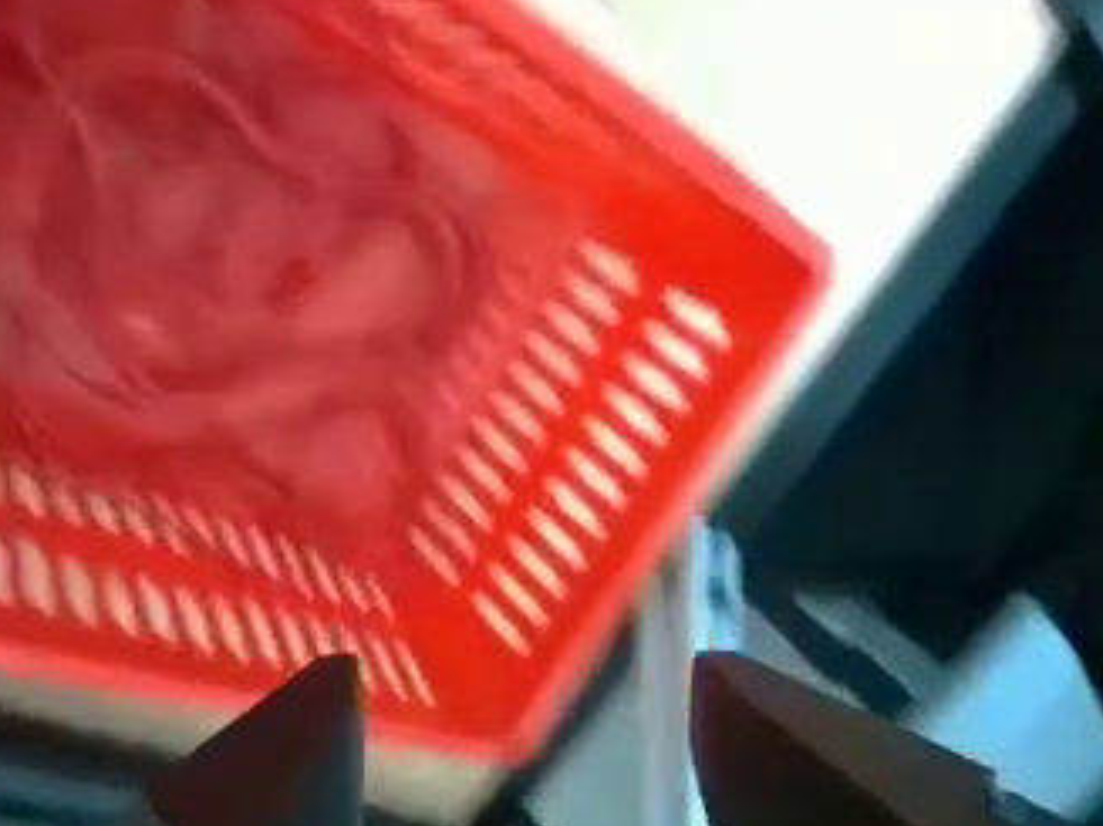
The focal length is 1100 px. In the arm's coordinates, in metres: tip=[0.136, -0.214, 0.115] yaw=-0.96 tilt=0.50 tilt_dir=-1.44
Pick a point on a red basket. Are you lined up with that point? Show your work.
Red basket: pixel (251, 308)
Going straight down, the gripper lands at: (192, 309)
Error right in the picture: about 0.011 m
Error up in the picture: about -0.002 m
Picture right, in the arm's axes = (cos(yaw), sin(yaw)) = (cos(-0.96), sin(-0.96)) = (0.574, -0.819)
Picture up, in the arm's axes = (-sin(yaw), cos(yaw)) = (0.819, 0.574)
Move = error right * picture right + error up * picture up = 0.011 * (0.574, -0.819) + (-0.002) * (0.819, 0.574) = (0.005, -0.010) m
New position = tip + move = (0.136, -0.214) + (0.005, -0.010) = (0.141, -0.224) m
Length of the move = sqrt(0.005^2 + (-0.010)^2) = 0.011 m
Lined up (within 0.02 m)? 0.011 < 0.02, so yes
